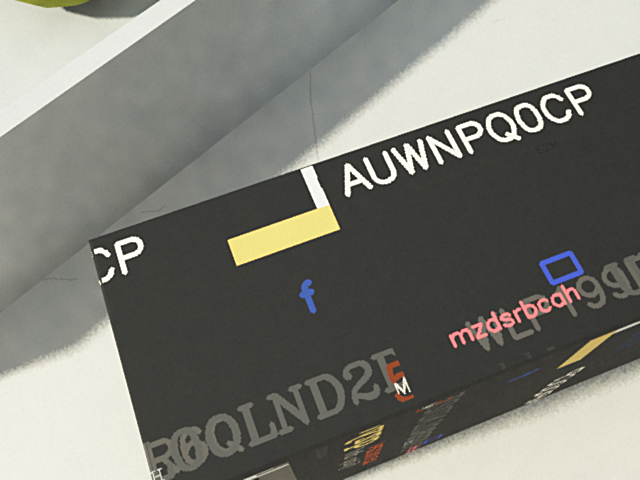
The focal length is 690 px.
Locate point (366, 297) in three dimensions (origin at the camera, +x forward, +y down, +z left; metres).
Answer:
(0.154, 0.013, -0.010)

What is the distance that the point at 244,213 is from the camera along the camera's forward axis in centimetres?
16.3

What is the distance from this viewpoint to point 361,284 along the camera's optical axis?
0.155 m

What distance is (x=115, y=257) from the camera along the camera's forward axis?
0.522 feet

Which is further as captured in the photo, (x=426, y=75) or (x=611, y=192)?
(x=426, y=75)

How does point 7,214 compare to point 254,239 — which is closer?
point 254,239

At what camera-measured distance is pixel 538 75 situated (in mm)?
293

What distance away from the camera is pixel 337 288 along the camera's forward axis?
15.5 cm

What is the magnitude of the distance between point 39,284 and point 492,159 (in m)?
0.175

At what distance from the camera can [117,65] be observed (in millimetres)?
209

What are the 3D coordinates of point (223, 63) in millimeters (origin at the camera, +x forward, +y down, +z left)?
(248, -64, 35)

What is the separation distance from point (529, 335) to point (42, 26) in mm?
257

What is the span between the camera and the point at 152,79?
0.740 ft

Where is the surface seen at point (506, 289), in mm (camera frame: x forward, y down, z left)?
(154, 11, -42)

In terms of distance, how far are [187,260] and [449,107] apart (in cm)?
16.5

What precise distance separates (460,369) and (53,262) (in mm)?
169

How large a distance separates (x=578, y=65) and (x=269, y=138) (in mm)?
137

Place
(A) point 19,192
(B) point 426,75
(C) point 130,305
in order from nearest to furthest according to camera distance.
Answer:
(C) point 130,305
(A) point 19,192
(B) point 426,75

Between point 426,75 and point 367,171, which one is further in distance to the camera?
point 426,75

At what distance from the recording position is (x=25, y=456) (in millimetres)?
230

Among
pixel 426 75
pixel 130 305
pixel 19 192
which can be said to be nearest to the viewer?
pixel 130 305

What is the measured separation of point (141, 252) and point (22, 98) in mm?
75

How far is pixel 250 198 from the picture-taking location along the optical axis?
0.541 ft
